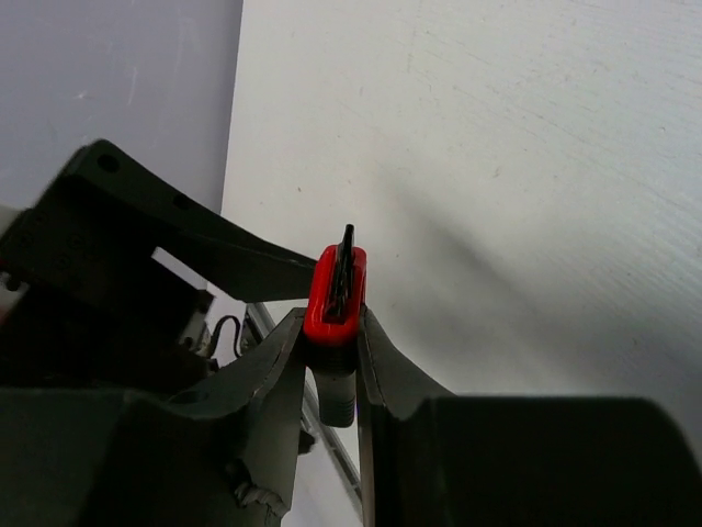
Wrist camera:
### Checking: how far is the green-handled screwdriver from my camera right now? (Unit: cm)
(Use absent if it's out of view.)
absent

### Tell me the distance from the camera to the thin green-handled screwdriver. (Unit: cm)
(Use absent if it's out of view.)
absent

